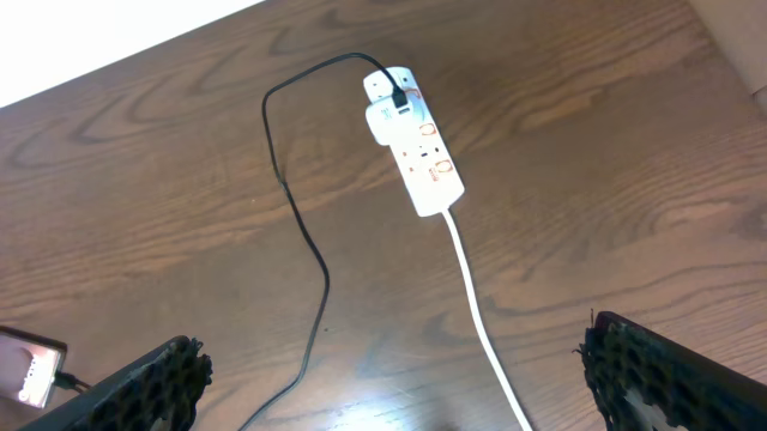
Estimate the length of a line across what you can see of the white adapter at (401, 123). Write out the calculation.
Actual span ≈ 20.8 cm
Opposite edges: (377, 71), (442, 211)
Apparent span = √((442 − 377)² + (211 − 71)²) = 154 px
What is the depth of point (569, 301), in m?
0.458
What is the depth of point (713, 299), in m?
0.439
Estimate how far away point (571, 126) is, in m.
0.501
